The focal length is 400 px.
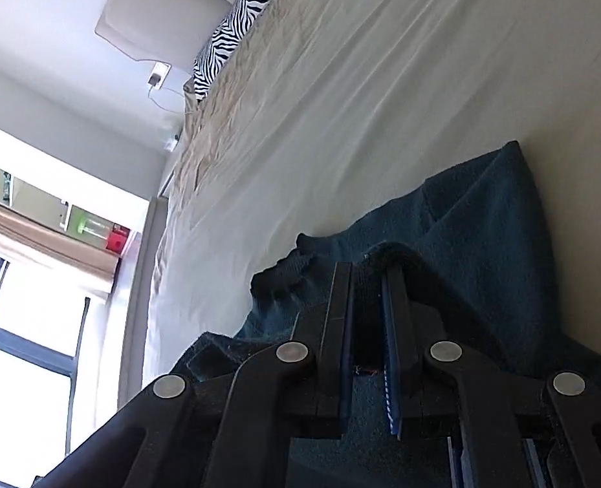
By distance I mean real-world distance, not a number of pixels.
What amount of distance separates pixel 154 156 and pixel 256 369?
2.480 meters

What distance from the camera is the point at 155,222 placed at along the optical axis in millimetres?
2080

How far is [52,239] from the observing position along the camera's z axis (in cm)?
231.4

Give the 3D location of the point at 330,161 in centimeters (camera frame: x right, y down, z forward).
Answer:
(3.5, -9.8, 46.5)

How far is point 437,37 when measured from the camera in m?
0.346

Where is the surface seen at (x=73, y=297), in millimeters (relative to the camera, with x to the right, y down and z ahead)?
(-1603, 440, 2487)

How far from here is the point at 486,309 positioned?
8.65 inches

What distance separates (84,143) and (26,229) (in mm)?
780

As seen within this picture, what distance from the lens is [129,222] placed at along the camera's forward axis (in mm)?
2300

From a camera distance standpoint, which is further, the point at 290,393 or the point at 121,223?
the point at 121,223

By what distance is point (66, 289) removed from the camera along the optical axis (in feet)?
8.110

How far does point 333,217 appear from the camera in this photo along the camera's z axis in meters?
0.423

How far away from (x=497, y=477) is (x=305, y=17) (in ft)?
3.016

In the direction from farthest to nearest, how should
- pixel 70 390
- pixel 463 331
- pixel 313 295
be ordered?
pixel 70 390 > pixel 313 295 > pixel 463 331

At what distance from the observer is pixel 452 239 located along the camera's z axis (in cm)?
26.1

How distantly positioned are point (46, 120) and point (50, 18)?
1.932 feet

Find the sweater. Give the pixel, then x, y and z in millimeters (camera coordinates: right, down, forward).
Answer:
(500, 245), at (121, 4, 224)

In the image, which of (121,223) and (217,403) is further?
(121,223)
